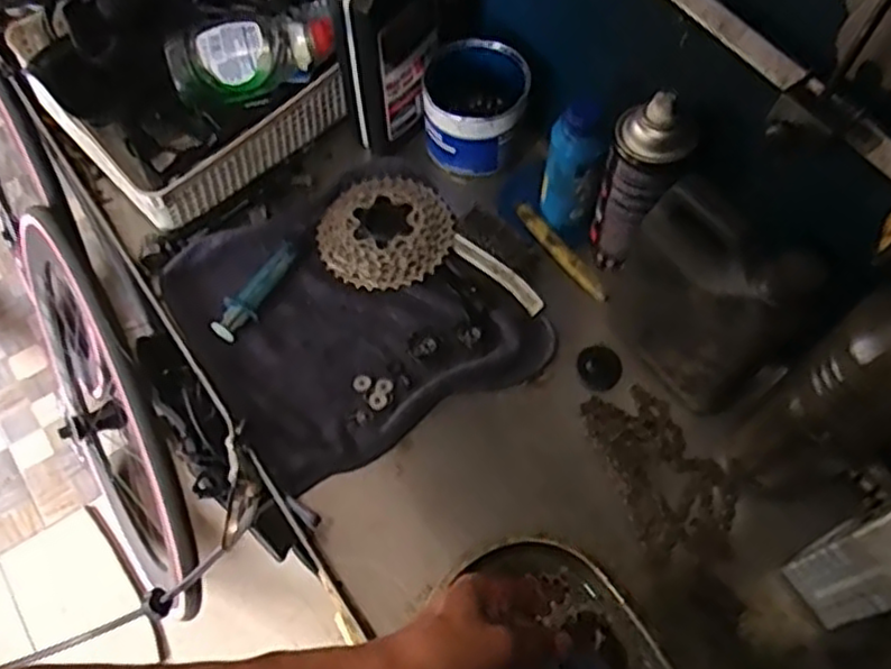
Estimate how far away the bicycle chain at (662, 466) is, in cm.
62.5
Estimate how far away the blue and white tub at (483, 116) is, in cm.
75.5
